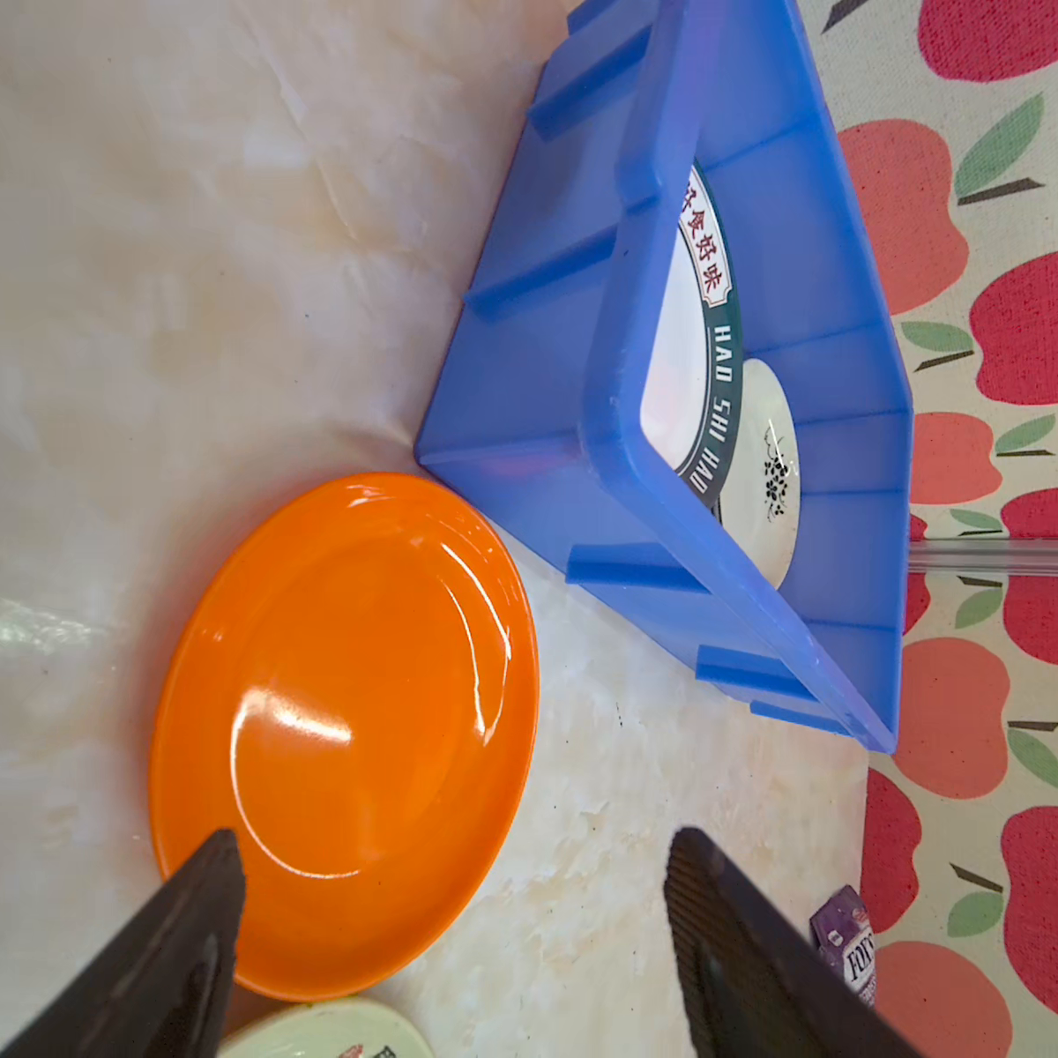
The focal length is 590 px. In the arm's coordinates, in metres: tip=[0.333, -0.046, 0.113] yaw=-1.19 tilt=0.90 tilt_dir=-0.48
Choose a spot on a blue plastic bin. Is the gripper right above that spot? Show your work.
Blue plastic bin: at (674, 82)
Where the gripper would land: (218, 740)
Offset right in the image ~ 0.093 m
Offset up in the image ~ 0.175 m
Image right, in the arm's axes = (cos(yaw), sin(yaw)) = (cos(-1.19), sin(-1.19)) = (0.372, -0.928)
Image up, in the arm's axes = (-sin(yaw), cos(yaw)) = (0.928, 0.372)
Move = offset right * image right + offset up * image up = 0.093 * (0.372, -0.928) + 0.175 * (0.928, 0.372) = (0.197, -0.021) m
New position = tip + move = (0.333, -0.046) + (0.197, -0.021) = (0.530, -0.067) m
Length of the move = sqrt(0.197**2 + (-0.021)**2) = 0.198 m
Lined up (within 0.02 m)? 0.198 >= 0.02, so no
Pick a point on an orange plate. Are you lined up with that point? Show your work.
Orange plate: at (344, 729)
Where the gripper would land: (218, 740)
Offset right in the image ~ 0.046 m
Offset up in the image ~ -0.008 m
Image right, in the arm's axes = (cos(yaw), sin(yaw)) = (cos(-1.19), sin(-1.19)) = (0.372, -0.928)
Image up, in the arm's axes = (-sin(yaw), cos(yaw)) = (0.928, 0.372)
Move = offset right * image right + offset up * image up = 0.046 * (0.372, -0.928) + (-0.008) * (0.928, 0.372) = (0.010, -0.046) m
New position = tip + move = (0.333, -0.046) + (0.010, -0.046) = (0.343, -0.092) m
Length of the move = sqrt(0.010**2 + (-0.046)**2) = 0.047 m
Lined up (within 0.02 m)? 0.047 >= 0.02, so no
